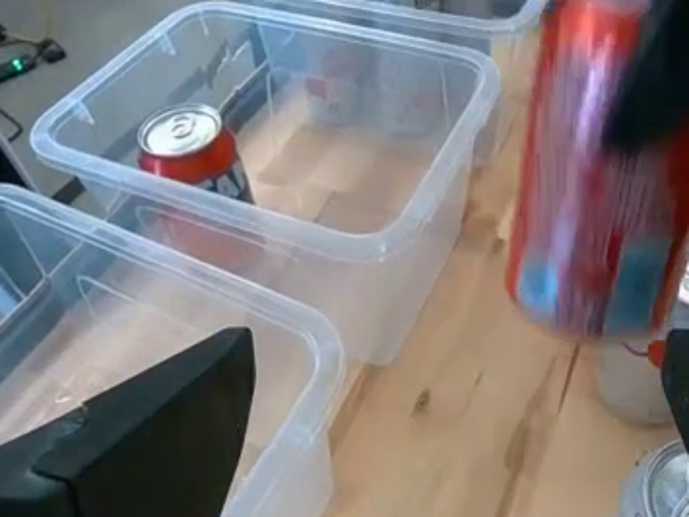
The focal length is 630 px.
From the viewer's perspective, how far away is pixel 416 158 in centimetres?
56.9

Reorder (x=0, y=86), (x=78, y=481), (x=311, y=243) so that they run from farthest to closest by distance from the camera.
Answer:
(x=0, y=86)
(x=311, y=243)
(x=78, y=481)

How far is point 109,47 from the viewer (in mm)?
2483

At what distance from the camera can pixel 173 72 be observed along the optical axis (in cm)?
47.7

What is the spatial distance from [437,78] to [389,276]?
0.167 meters

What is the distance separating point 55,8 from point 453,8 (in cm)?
271.1

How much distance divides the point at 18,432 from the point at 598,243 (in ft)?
1.299

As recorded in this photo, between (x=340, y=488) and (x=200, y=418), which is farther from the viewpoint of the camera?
(x=340, y=488)

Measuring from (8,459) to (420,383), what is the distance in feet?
1.215

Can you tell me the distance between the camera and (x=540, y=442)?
15.10 inches

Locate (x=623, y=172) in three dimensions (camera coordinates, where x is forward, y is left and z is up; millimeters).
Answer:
(188, -87, 27)

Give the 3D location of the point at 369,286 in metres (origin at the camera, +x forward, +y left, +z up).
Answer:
(0.344, -0.015, -0.015)

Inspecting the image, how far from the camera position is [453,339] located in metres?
0.440

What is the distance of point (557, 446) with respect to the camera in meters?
0.380

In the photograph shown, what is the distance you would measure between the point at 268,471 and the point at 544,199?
0.145m

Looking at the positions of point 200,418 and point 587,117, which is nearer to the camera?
point 200,418

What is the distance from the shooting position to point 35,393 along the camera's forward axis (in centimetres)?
45.3

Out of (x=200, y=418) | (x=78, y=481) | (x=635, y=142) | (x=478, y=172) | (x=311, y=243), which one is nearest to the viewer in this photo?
(x=78, y=481)

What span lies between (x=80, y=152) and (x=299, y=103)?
0.224m

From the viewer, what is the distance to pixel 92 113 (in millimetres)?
423

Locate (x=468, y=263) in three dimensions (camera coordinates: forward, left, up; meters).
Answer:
(0.482, -0.097, -0.004)

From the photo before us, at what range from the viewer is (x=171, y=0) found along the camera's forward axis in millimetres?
2689

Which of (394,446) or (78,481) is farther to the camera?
(394,446)
